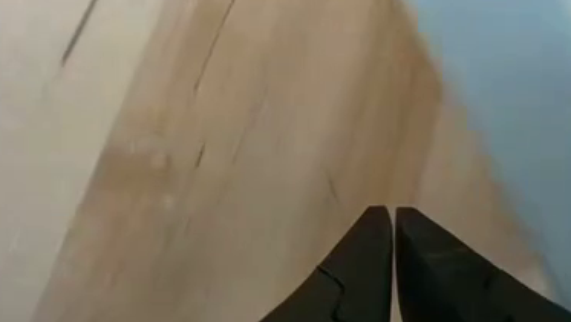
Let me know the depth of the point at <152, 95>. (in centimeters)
approx. 10.5cm

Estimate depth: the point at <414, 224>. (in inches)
approx. 3.6in

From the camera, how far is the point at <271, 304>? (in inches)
approx. 4.6in

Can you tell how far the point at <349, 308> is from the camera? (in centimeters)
approx. 6.2cm

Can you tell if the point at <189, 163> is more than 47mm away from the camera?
yes

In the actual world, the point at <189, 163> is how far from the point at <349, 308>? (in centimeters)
approx. 5.7cm

